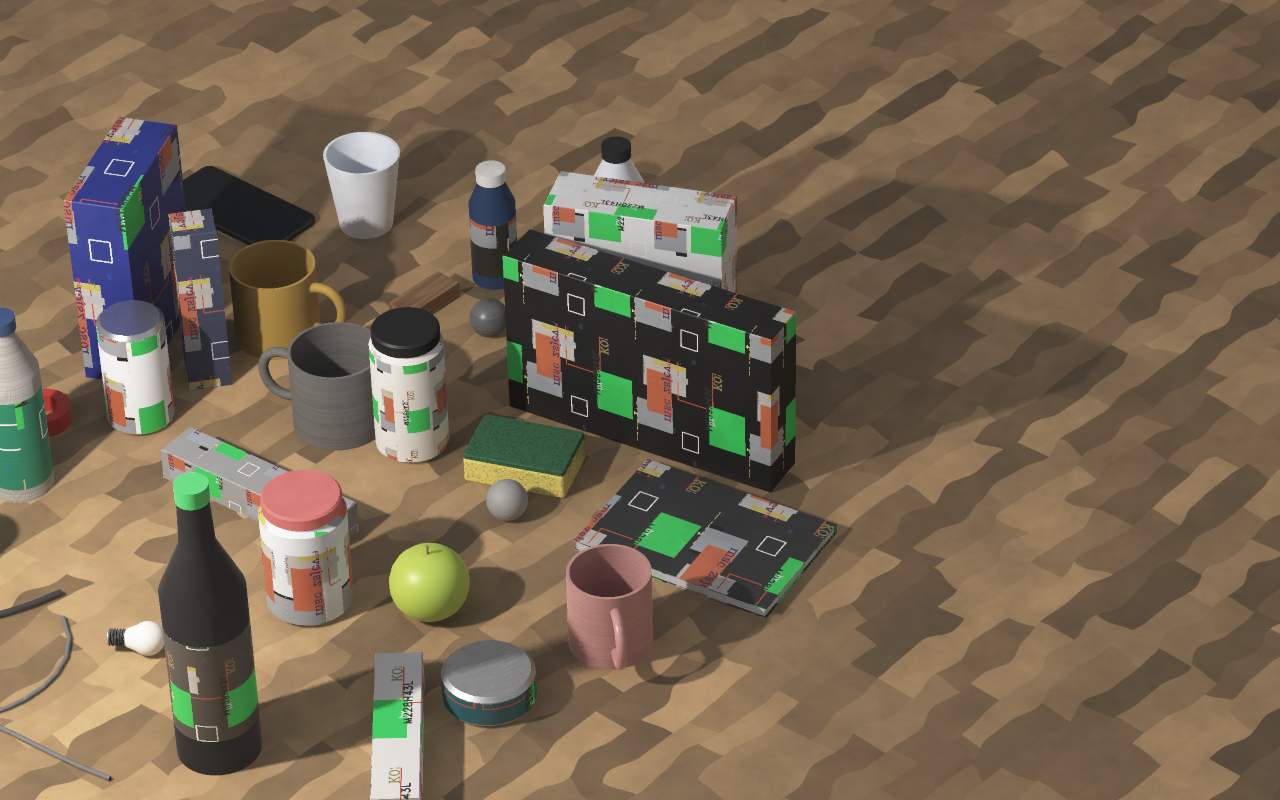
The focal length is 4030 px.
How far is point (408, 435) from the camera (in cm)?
387.3
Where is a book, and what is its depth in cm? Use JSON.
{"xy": [710, 537], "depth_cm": 378.8}
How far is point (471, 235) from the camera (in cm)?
410.0
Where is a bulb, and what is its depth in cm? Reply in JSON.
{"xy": [138, 638], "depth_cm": 366.7}
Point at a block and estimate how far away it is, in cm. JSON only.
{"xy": [429, 294], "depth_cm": 408.9}
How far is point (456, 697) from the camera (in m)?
3.590
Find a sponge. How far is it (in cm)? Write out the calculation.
Pixel: (524, 455)
Endpoints: (468, 446), (580, 466)
Size in the image = √((580 − 468)² + (466 − 446)²) = 114 px
Physical size ≈ 10.9 cm
Distance = focal length × physical size ÷ size in the image = 4030 × 10.9 ÷ 114 = 385.3 cm
